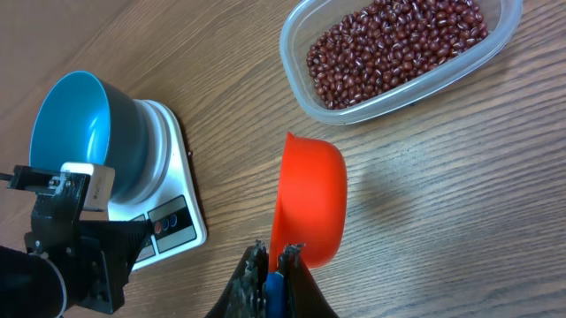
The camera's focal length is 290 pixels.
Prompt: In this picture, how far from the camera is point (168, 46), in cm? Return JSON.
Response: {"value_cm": 42.7}

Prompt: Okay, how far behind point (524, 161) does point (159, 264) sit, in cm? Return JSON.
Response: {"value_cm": 15.9}

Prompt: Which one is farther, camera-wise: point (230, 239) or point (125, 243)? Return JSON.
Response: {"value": "point (230, 239)"}

